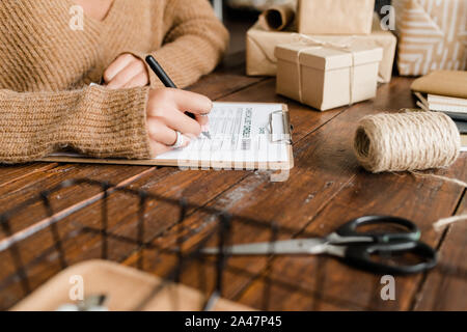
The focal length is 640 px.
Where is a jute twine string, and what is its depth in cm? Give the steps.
Position in the image: (409, 146)
Endpoints: (357, 128), (466, 183)
Apparent size = sqrt((466 - 357)**2 + (183 - 128)**2) = 122 px
True size ~ 12.5 cm
Distance = focal length * true size / apparent size = 640 * 12.5 / 122 = 65.6 cm
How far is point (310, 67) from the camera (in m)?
0.86
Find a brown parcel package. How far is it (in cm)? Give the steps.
Position in the image: (119, 292)
Endpoints: (11, 308), (250, 308)
Apparent size = 250 - 11 = 239 px
True size ~ 18.9 cm
Distance = focal length * true size / apparent size = 640 * 18.9 / 239 = 50.6 cm
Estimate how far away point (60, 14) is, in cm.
85.4
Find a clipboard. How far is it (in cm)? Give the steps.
Position in the image: (202, 162)
Endpoints: (38, 160), (292, 141)
Apparent size = sqrt((292 - 38)**2 + (160 - 141)**2) = 255 px
True size ~ 29.4 cm
Distance = focal length * true size / apparent size = 640 * 29.4 / 255 = 73.8 cm
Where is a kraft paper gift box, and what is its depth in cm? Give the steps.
Position in the image: (273, 38)
Endpoints: (246, 50), (395, 46)
Apparent size = sqrt((395 - 246)**2 + (50 - 46)**2) = 149 px
True size ~ 23.8 cm
Distance = focal length * true size / apparent size = 640 * 23.8 / 149 = 102.2 cm
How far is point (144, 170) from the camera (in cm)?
69.2
